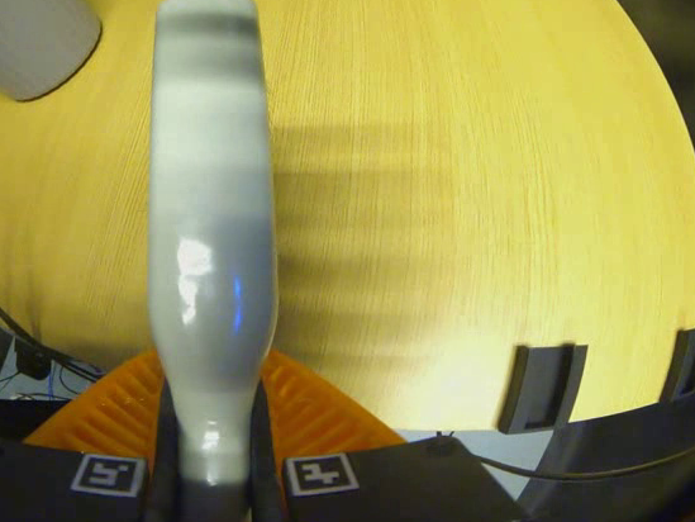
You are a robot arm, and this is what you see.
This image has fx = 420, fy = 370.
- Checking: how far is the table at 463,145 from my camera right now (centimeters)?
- 31.5 centimeters
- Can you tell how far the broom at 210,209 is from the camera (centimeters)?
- 9.4 centimeters
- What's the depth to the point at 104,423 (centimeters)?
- 8.6 centimeters
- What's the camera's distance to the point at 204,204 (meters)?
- 0.094 meters
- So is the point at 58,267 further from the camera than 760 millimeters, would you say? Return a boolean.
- false
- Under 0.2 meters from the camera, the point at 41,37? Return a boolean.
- false
